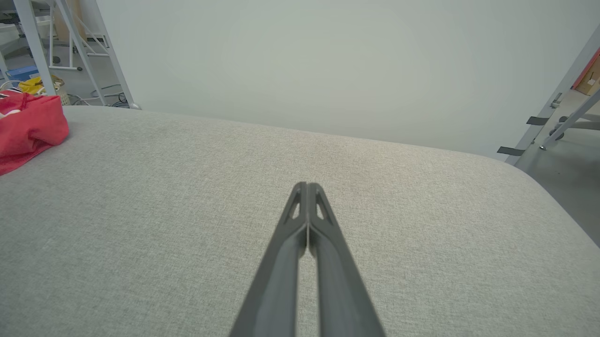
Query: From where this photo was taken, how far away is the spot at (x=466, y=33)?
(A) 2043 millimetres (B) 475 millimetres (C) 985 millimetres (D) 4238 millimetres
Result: (B)
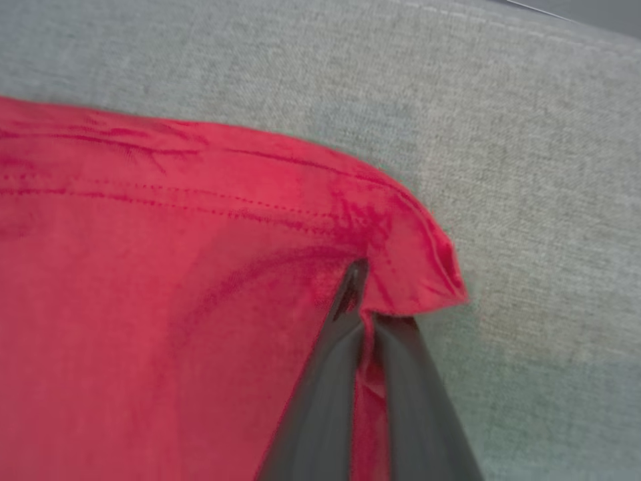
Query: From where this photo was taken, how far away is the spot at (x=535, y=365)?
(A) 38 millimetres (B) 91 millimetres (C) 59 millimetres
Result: (B)
